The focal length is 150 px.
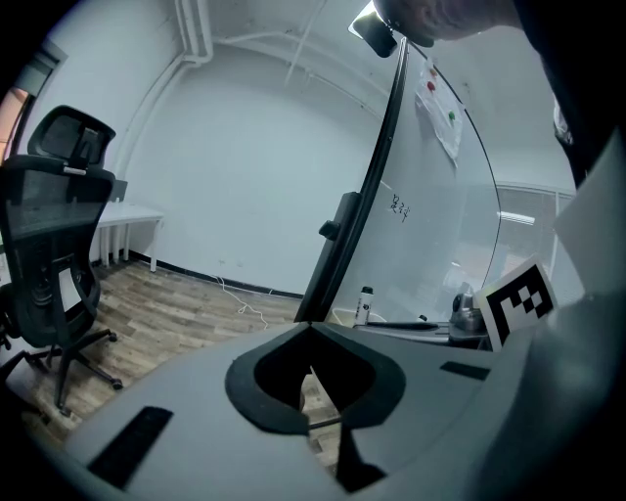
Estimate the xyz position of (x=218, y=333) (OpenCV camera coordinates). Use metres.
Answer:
(-0.861, 0.753, 1.132)

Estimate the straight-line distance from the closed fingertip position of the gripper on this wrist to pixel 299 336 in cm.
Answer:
2.5

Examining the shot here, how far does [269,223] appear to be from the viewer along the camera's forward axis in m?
1.824

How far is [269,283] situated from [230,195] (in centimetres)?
127.8

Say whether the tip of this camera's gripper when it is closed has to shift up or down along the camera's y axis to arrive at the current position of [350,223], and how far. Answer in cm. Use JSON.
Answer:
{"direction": "up", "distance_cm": 9.0}

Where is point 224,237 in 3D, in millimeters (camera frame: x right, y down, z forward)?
(-1098, -184, 1698)

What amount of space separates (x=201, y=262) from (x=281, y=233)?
1134mm

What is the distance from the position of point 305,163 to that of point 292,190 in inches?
15.51

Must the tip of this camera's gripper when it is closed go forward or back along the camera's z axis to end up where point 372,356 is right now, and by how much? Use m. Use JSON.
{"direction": "back", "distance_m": 0.054}

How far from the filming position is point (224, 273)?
1815mm

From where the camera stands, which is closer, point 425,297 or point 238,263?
point 425,297

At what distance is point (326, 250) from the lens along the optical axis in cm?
19.7

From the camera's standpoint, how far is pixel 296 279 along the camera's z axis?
213.0cm

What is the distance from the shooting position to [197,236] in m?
1.575

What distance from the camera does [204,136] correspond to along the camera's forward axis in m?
1.254

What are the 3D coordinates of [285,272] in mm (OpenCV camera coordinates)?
(-377, 293, 2057)

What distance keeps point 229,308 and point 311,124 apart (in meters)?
2.548

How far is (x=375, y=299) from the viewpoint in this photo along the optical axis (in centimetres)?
24.8

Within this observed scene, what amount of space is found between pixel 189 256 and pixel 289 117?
2234 millimetres

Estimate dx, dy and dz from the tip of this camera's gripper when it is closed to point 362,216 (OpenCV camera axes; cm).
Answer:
(6.1, -10.2, 8.3)

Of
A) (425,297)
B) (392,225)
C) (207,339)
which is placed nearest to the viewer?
(392,225)

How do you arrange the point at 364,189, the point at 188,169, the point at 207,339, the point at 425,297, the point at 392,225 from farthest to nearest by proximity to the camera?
the point at 188,169
the point at 207,339
the point at 425,297
the point at 392,225
the point at 364,189

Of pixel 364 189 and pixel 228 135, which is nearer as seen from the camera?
pixel 364 189

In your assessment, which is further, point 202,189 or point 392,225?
point 202,189

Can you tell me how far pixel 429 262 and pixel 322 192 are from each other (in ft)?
5.988

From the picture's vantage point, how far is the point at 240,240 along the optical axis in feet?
5.805

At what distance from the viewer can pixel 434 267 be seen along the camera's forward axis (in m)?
0.296
